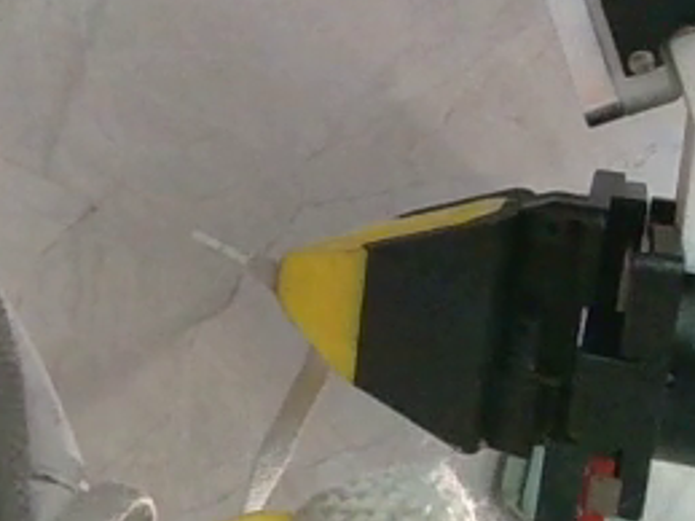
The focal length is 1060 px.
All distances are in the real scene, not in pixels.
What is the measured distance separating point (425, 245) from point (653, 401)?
63mm

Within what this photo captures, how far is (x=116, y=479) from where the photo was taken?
28.8 centimetres

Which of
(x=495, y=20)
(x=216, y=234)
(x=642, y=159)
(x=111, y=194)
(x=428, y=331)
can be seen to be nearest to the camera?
(x=428, y=331)

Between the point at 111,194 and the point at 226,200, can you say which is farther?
the point at 226,200

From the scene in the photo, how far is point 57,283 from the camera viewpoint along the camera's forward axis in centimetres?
28.6

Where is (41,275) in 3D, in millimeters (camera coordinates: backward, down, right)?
(-283, 4, -83)

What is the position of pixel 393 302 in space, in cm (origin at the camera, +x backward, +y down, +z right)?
(-25.9, 1.0, 1.1)

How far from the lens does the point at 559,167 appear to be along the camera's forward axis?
1.555 ft

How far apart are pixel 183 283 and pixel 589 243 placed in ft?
0.415

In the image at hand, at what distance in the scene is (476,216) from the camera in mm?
259

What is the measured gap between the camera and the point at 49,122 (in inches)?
11.57

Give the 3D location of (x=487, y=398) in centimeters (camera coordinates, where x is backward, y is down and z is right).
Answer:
(-25.9, 3.3, 3.3)

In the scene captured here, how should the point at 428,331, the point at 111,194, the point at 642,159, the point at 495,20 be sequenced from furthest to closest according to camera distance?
the point at 642,159 → the point at 495,20 → the point at 111,194 → the point at 428,331

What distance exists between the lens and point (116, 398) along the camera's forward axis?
29.2cm

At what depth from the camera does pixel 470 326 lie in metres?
0.253

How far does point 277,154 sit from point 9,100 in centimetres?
9.8

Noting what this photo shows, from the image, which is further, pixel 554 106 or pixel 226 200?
pixel 554 106

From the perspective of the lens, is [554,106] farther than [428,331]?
Yes

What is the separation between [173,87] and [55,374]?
10.0cm

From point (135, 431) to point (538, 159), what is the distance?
238 millimetres

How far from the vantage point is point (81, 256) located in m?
0.293

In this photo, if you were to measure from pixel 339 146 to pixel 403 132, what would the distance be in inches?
1.44

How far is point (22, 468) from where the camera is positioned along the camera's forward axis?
16.8cm
